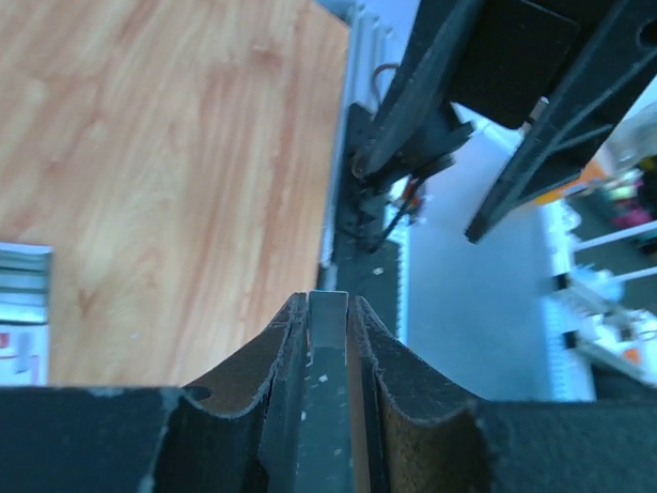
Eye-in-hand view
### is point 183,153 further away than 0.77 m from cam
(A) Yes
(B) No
(B) No

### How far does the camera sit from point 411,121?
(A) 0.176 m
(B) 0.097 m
(A) 0.176 m

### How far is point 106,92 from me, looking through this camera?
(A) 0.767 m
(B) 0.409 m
(B) 0.409 m

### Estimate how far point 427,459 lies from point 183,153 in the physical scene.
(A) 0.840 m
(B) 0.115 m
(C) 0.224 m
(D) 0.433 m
(D) 0.433 m

